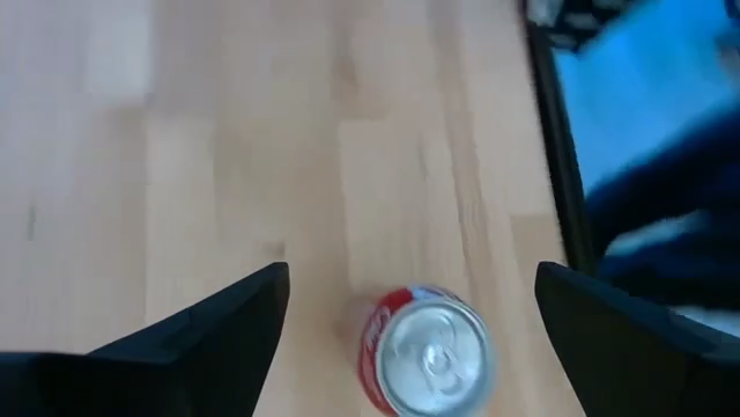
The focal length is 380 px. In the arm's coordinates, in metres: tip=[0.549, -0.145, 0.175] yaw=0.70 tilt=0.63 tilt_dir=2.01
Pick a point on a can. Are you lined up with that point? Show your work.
Can: at (433, 357)
Spot straight below the gripper: (344, 298)
Offset right in the image ≈ 0.027 m
Offset up in the image ≈ -0.028 m
Image right, in the arm's axes = (cos(yaw), sin(yaw)) = (cos(0.70), sin(0.70)) = (0.765, 0.644)
Image up, in the arm's axes = (-sin(yaw), cos(yaw)) = (-0.644, 0.765)
Move = offset right * image right + offset up * image up = 0.027 * (0.765, 0.644) + (-0.028) * (-0.644, 0.765) = (0.039, -0.004) m
New position = tip + move = (0.549, -0.145) + (0.039, -0.004) = (0.588, -0.149) m
Length of the move = sqrt(0.039^2 + (-0.004)^2) = 0.039 m
Lined up (within 0.02 m)? 0.039 >= 0.02, so no
